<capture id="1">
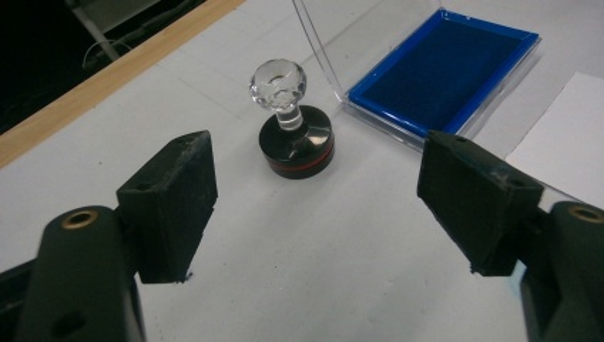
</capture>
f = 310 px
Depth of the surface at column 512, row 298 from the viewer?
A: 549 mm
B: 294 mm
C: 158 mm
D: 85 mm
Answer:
C
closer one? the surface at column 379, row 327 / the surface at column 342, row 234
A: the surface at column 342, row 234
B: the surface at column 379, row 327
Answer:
B
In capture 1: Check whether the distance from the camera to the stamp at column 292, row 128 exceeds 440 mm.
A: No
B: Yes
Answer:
A
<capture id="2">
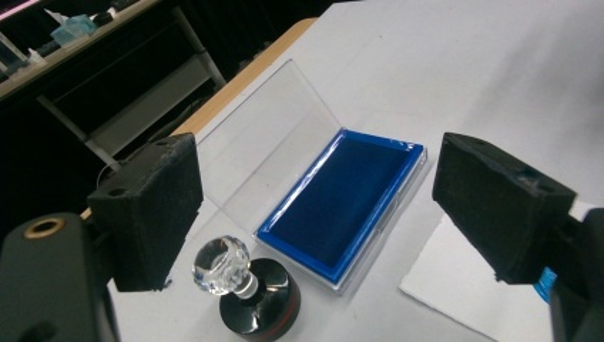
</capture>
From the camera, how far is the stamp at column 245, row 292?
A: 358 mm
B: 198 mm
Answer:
B
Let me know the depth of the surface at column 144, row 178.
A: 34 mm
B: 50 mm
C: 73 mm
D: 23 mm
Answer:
C
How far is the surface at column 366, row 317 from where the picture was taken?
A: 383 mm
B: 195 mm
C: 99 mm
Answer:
B
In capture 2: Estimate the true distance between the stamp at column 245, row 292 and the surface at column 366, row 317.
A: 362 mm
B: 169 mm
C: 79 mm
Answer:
C
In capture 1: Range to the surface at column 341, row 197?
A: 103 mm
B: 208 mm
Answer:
B
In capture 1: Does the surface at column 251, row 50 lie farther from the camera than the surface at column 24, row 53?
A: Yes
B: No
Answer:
B
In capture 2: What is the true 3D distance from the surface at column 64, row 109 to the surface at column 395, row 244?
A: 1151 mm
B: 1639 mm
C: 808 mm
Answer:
B
